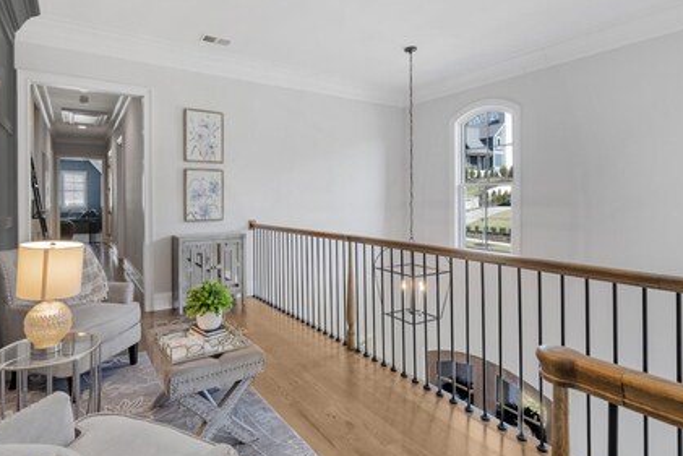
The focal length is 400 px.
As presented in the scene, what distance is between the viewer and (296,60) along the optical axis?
14.9 ft

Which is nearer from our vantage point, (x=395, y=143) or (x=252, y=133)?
(x=252, y=133)

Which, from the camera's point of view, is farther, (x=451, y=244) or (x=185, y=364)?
(x=451, y=244)

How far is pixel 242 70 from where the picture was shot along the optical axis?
14.6 ft

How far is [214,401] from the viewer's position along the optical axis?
7.40ft

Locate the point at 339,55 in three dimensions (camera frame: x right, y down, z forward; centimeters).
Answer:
(-5, -199, 450)

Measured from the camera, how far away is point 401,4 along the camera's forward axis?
11.0ft

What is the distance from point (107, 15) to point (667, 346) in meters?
5.69

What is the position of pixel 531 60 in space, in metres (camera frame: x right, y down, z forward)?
(2.07, -1.90, 4.70)

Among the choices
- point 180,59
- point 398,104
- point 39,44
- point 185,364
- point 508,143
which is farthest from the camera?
point 398,104

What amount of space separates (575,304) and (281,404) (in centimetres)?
347

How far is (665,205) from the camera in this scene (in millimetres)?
3942

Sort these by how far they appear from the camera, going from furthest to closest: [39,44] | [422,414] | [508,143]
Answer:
1. [508,143]
2. [39,44]
3. [422,414]

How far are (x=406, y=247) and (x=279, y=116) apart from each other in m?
2.94

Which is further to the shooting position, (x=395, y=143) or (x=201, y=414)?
(x=395, y=143)

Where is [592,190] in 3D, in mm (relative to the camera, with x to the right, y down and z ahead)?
(2445, -403, 4366)

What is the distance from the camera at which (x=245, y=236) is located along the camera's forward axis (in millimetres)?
4468

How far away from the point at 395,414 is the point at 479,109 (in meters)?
4.14

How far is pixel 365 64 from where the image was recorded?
4.83m

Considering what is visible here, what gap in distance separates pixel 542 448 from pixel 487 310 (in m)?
3.15

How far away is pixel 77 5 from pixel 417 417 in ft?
13.1

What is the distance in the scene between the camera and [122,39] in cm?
356

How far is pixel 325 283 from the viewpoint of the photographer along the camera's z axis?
5.09 meters
